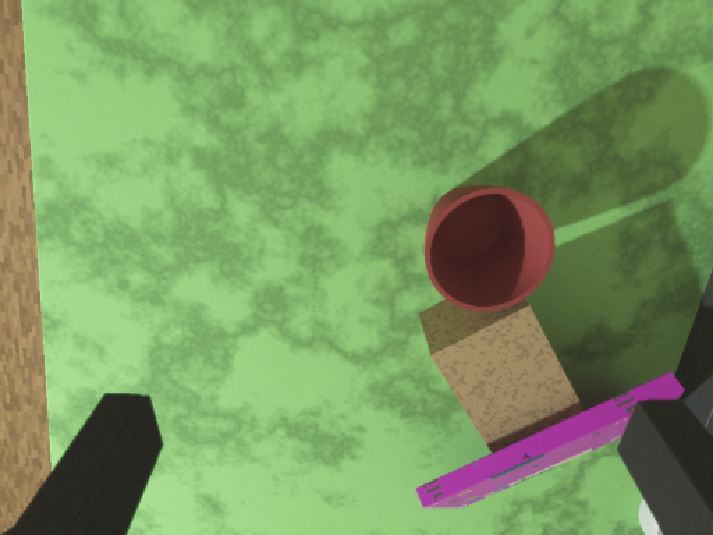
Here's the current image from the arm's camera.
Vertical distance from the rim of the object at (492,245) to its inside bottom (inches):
2.0 inches
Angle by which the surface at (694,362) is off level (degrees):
90 deg
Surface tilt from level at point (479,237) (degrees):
0 deg
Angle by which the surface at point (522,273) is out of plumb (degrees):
9 deg
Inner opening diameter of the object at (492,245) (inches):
2.4 inches
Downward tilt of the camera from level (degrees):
69 deg
